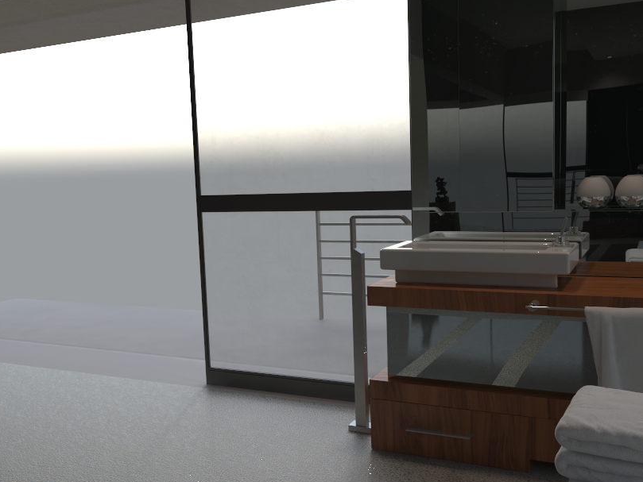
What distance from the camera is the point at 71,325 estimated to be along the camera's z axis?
5.78 meters

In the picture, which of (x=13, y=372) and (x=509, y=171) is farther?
(x=13, y=372)

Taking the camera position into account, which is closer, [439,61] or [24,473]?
[24,473]

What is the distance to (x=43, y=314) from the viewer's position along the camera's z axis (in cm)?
627

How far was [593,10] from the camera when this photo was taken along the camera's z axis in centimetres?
310

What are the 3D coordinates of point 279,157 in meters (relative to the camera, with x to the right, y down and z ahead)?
(-0.38, -0.76, 6.41)

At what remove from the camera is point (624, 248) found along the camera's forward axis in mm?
2939

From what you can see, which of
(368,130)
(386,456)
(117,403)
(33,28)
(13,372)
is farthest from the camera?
(368,130)

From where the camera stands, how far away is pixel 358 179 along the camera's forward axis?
608 centimetres

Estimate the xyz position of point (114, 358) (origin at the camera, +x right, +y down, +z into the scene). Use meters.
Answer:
(-1.38, 0.79, 4.65)

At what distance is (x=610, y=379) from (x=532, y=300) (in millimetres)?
382

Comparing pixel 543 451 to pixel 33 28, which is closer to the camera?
pixel 543 451

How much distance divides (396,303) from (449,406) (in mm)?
461

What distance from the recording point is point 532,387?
2.74 metres

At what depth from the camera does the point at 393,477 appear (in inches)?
107

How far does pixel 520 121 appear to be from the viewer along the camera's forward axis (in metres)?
3.05

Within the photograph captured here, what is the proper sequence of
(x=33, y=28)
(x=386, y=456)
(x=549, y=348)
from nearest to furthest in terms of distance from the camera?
(x=549, y=348) < (x=386, y=456) < (x=33, y=28)

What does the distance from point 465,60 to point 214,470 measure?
2040 millimetres

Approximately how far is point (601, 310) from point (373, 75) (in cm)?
390

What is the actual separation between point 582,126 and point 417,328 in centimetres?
117

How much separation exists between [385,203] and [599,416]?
6.54 feet

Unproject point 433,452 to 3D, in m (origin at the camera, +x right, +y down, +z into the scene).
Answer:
(0.46, 0.87, 2.89)

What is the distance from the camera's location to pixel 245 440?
10.3ft
